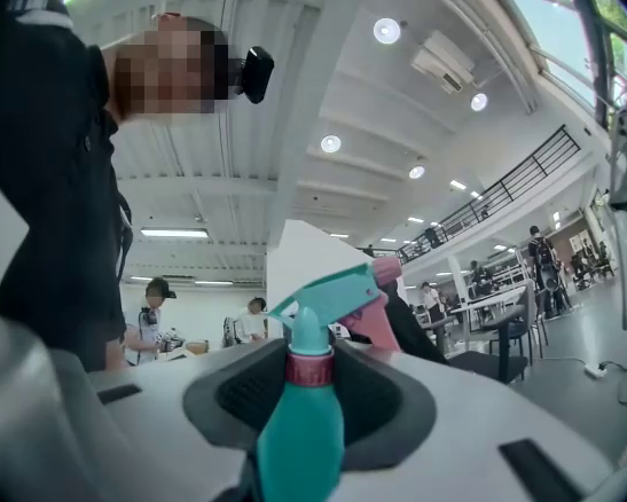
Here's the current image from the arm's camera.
How much extra distance from the camera does the spot at (275, 300) have compared with the spot at (244, 114)?
A. 23.9 ft B. 6.2 ft C. 12.2 ft
Answer: B.
Is the spot at (157, 213) less than 20 ft away from where the picture was taken?
A. No B. Yes
Answer: B.
Is it the spot at (256, 250) or the spot at (228, 209) that's farther from the camera?
A. the spot at (228, 209) B. the spot at (256, 250)
Answer: B.
Estimate how far from the lens the spot at (210, 213) is.
A. 4.5 ft B. 8.4 ft C. 16.0 ft D. 30.2 ft
Answer: B.
Camera distance of the spot at (311, 250)?
A. 14.0 ft B. 26.7 ft
Answer: A.
